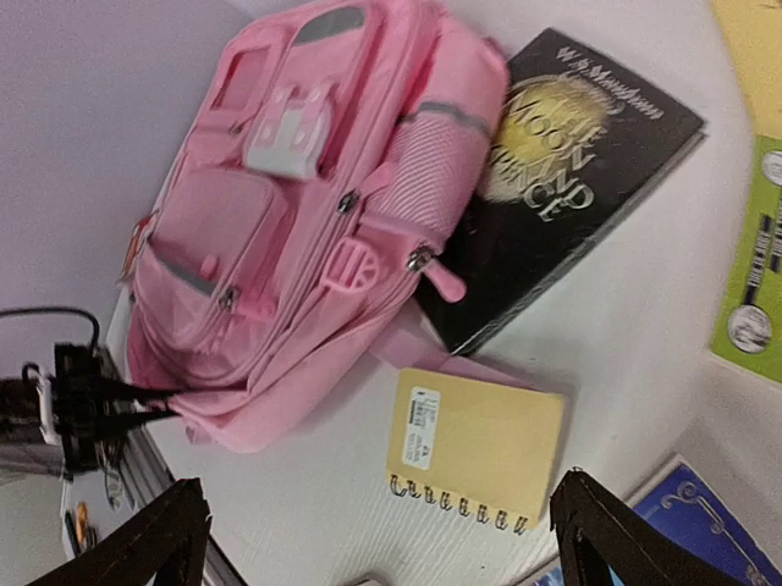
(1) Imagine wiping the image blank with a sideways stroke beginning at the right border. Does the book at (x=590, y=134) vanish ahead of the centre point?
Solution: yes
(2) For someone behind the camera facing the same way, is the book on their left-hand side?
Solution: no
